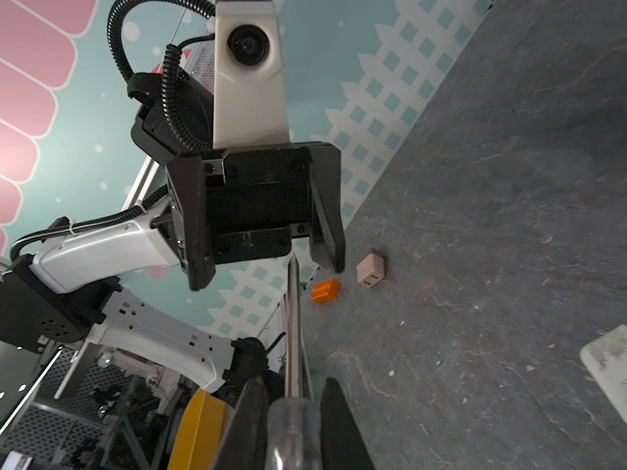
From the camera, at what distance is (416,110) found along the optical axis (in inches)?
28.97

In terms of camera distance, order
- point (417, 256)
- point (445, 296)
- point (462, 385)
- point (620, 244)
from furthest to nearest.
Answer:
point (417, 256) > point (445, 296) > point (462, 385) > point (620, 244)

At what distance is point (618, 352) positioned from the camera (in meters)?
0.244

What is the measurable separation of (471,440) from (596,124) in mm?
303

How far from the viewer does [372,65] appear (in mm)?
688

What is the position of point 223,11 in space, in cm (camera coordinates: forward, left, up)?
(15.6, 4.5, 10.3)

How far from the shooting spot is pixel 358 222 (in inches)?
27.06

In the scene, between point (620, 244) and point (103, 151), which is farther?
point (103, 151)

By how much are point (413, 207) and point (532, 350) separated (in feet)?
0.907

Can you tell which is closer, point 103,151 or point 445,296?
point 445,296

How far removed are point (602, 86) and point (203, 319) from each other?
84.9 centimetres

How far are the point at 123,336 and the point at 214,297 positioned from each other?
1.338 ft

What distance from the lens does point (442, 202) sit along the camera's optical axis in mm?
487

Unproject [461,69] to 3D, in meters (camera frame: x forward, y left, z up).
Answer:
(0.599, -0.265, 0.279)

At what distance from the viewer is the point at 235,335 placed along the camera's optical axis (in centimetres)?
89.8

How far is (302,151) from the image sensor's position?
200 mm

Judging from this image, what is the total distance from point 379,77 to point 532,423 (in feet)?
2.022

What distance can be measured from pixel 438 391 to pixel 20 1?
0.875 m

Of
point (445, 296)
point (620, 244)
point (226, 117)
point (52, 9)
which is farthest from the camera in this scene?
point (52, 9)

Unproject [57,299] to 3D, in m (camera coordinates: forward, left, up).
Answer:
(0.378, 0.300, -0.070)

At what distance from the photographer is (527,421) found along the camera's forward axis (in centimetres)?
28.3

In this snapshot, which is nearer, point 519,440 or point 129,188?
point 519,440

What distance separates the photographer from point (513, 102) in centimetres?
44.8
